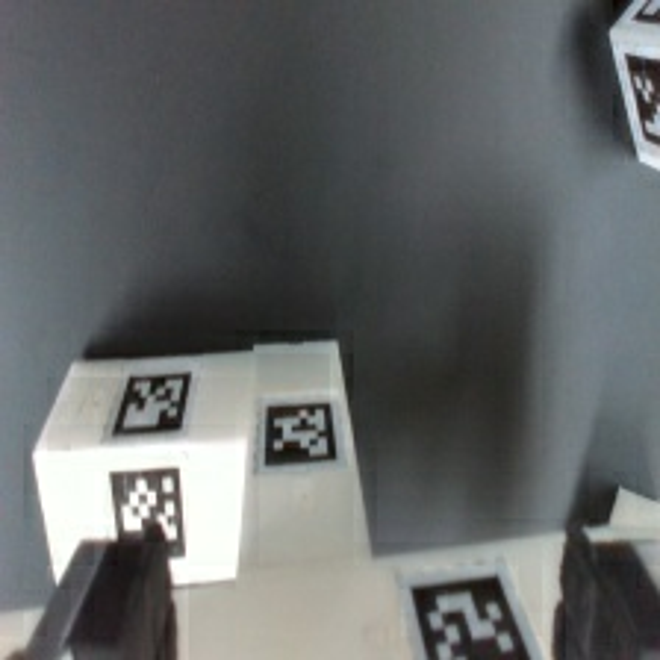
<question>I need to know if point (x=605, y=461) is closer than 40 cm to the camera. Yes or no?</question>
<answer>yes</answer>
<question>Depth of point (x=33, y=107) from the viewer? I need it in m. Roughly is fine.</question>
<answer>0.14 m</answer>
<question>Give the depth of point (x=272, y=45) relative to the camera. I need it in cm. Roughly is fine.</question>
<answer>15 cm</answer>
